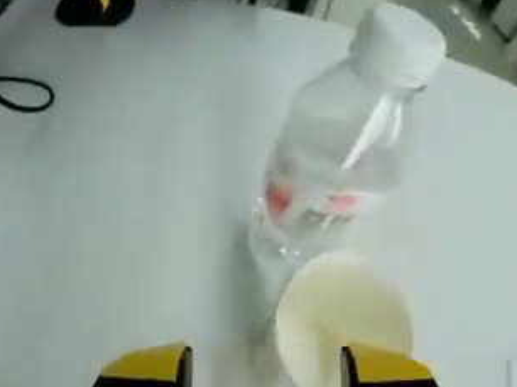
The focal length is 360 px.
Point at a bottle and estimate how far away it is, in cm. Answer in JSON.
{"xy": [333, 164], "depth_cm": 14.0}
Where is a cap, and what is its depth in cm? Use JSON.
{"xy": [397, 46], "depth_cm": 10.3}
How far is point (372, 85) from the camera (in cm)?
12.0
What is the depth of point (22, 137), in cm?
25.3
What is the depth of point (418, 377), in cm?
8.1
